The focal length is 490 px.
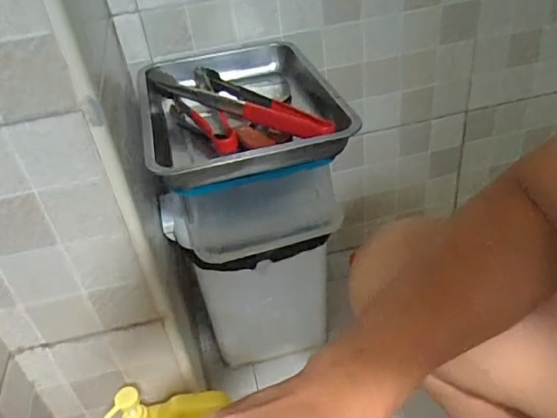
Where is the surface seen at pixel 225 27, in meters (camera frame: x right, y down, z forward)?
(-0.091, -0.311, 0.848)

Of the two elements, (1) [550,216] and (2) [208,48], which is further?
(2) [208,48]

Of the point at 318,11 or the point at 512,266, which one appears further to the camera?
the point at 318,11

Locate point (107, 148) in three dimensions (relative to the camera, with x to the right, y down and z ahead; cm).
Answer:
(-17.7, -6.3, 51.2)

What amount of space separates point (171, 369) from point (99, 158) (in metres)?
0.341

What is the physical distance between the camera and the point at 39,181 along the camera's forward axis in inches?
19.89

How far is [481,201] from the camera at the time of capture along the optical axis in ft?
1.231

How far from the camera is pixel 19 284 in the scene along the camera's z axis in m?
0.576

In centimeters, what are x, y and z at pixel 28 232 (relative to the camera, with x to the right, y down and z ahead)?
(-27.4, 2.6, 54.2)

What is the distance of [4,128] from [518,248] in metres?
0.461

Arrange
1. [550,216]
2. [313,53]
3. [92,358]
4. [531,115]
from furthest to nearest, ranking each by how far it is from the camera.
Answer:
[531,115] > [313,53] > [92,358] > [550,216]

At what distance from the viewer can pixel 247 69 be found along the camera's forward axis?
0.843 meters

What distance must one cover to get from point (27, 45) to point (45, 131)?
92 mm

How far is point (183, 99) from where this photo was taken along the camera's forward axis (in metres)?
0.725

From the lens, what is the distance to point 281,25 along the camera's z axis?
2.894ft

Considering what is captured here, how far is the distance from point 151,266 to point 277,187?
0.220 meters

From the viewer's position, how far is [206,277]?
774mm

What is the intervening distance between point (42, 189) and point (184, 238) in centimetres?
26.1

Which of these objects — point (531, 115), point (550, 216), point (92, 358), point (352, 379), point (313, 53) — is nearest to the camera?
point (352, 379)

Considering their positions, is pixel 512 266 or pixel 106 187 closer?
pixel 512 266

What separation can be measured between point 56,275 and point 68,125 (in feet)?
0.639

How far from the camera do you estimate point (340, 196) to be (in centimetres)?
106.6

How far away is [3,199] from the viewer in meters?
0.514
